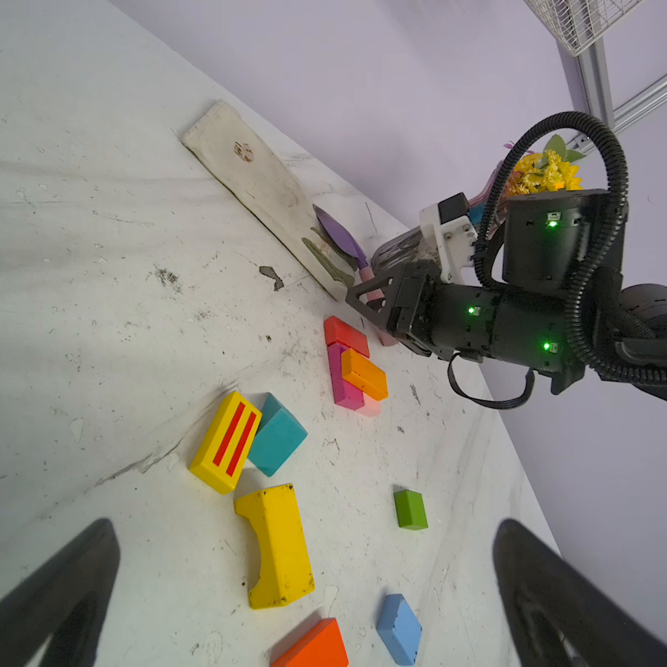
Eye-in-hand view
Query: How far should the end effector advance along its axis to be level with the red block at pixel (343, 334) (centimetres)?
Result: About 29.9 cm
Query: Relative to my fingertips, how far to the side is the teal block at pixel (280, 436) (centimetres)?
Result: 1.9 cm left
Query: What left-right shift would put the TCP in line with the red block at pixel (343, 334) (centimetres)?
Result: 4.1 cm right
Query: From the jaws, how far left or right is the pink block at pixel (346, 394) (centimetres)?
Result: 4.0 cm right
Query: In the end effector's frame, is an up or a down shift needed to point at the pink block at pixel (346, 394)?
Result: Down
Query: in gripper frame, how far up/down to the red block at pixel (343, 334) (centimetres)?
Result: 10.1 cm down
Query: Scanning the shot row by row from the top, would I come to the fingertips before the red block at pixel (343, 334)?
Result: No
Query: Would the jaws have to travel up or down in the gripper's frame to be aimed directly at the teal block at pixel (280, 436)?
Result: Down
